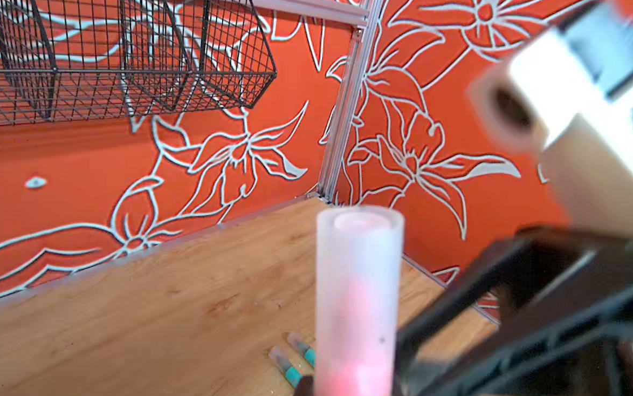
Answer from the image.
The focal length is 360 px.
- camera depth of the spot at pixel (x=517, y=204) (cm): 65
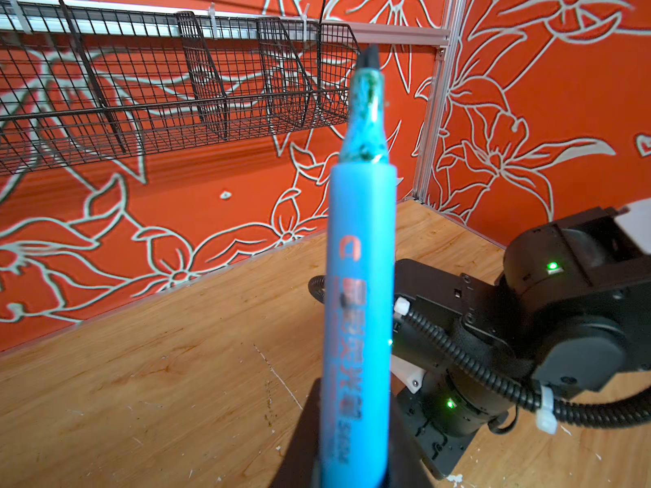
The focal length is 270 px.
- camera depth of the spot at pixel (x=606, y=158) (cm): 48
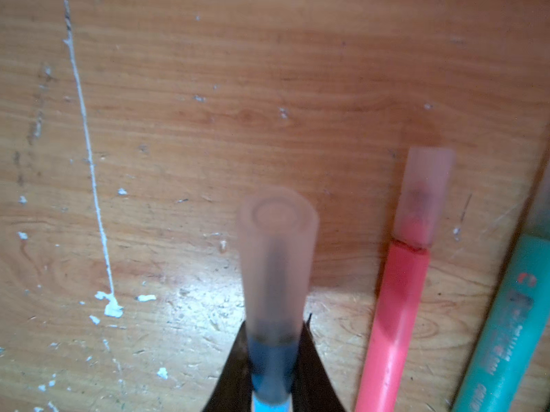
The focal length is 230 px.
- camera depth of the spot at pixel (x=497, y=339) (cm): 10
